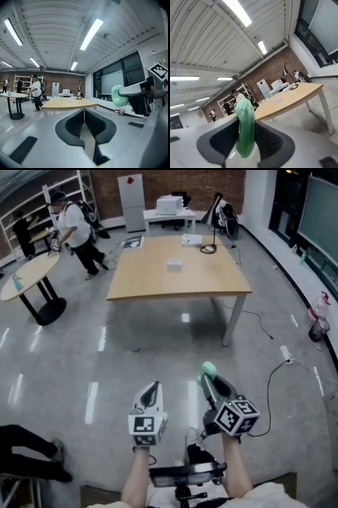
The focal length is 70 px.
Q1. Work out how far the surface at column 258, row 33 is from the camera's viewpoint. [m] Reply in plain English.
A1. That's 2.44 m.

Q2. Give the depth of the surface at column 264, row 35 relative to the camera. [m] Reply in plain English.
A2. Close to 2.68 m.

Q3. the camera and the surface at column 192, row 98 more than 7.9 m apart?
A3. Nope

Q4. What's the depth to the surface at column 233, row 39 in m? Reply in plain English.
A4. It's roughly 2.10 m from the lens.

